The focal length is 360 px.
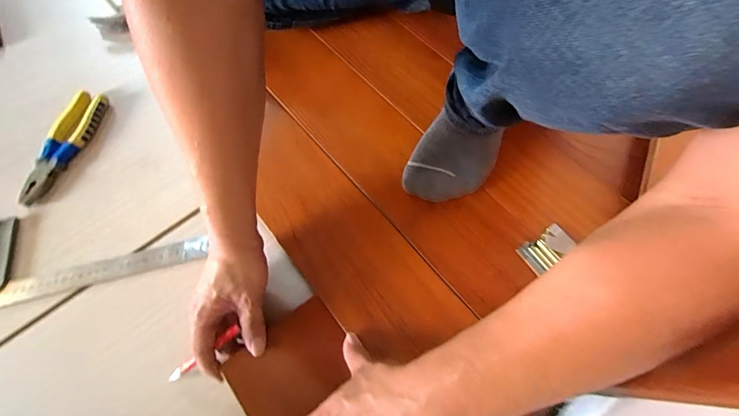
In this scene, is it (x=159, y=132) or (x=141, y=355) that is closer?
(x=141, y=355)

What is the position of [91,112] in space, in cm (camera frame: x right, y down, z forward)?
(-43.2, -14.9, 56.1)

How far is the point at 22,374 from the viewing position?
16.92 inches

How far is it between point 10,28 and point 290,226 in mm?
727

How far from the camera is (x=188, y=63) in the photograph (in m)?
0.273

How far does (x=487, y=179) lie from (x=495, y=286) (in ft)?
0.466

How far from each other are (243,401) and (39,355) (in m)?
0.274

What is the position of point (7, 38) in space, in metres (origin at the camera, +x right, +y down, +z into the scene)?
(-0.679, -0.319, 0.671)

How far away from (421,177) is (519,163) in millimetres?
156

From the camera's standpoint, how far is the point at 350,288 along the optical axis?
17.39 inches

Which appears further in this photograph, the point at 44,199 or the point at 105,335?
the point at 44,199

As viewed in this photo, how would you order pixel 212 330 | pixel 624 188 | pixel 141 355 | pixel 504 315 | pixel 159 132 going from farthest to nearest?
pixel 159 132
pixel 624 188
pixel 141 355
pixel 212 330
pixel 504 315

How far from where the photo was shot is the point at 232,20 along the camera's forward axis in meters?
0.282

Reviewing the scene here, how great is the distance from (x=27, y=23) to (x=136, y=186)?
472mm

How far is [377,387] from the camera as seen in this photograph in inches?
11.86

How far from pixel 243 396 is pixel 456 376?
233 mm

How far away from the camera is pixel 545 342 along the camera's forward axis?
23.3 cm

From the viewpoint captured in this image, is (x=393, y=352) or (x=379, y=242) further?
(x=379, y=242)

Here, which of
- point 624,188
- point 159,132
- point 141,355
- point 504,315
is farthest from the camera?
point 159,132

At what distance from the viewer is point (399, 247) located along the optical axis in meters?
0.459

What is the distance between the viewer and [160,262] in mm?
474

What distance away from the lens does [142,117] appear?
1.887 feet

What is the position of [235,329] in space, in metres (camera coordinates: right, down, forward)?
(-0.143, 0.130, 0.391)
